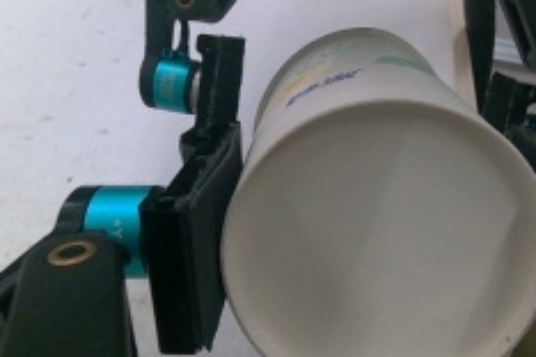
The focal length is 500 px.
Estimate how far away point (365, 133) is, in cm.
7.8
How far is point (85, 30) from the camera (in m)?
0.31
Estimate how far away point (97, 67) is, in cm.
29.2
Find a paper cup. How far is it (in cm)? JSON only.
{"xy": [388, 234], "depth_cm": 8.2}
